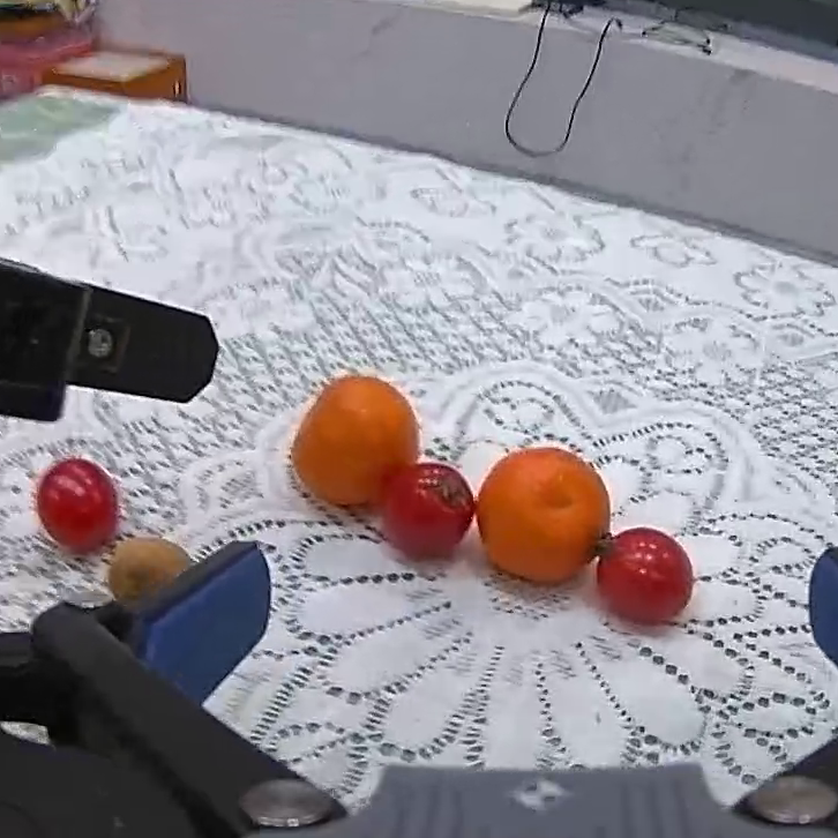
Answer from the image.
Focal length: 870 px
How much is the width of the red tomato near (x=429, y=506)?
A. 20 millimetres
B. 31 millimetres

B

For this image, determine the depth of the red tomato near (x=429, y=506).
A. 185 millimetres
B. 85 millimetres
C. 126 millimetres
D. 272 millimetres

D

